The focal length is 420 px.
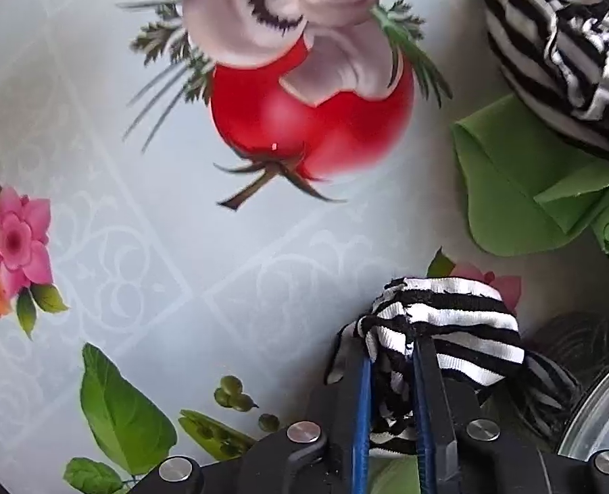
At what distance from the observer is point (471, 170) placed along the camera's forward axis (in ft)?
0.417

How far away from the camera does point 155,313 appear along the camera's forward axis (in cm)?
13.2

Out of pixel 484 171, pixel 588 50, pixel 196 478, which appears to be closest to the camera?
pixel 196 478

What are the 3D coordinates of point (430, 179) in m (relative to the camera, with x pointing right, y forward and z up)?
(0.041, 0.130, 0.022)

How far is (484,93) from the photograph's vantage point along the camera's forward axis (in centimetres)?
12.7

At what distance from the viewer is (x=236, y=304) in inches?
5.20

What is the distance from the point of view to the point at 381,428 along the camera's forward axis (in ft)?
0.368

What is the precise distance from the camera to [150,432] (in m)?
0.135

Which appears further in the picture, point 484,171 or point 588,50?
point 484,171

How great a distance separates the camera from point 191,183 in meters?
0.129

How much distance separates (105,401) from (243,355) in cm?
5.9

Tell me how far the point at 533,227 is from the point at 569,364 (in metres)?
0.050

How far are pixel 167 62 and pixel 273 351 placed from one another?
0.336 feet

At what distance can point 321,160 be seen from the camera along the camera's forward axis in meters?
0.129

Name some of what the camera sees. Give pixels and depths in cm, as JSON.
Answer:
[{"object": "striped sock", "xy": [441, 316], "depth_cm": 11.7}, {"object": "green cloth", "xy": [529, 203], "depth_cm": 12.7}]

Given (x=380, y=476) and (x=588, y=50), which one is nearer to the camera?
(x=588, y=50)

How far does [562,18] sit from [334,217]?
0.349ft

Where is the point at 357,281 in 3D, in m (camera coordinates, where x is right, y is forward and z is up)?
(0.017, 0.132, -0.011)
